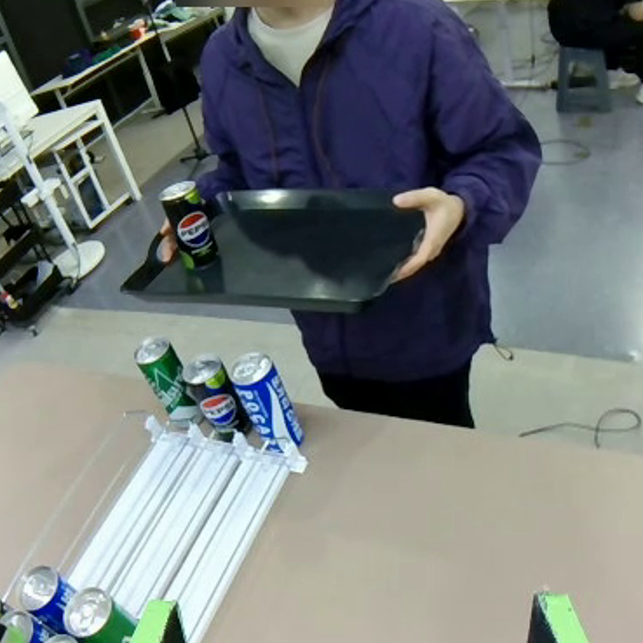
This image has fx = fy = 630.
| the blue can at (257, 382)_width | 2.0 inches |
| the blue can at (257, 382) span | 4.4 inches |
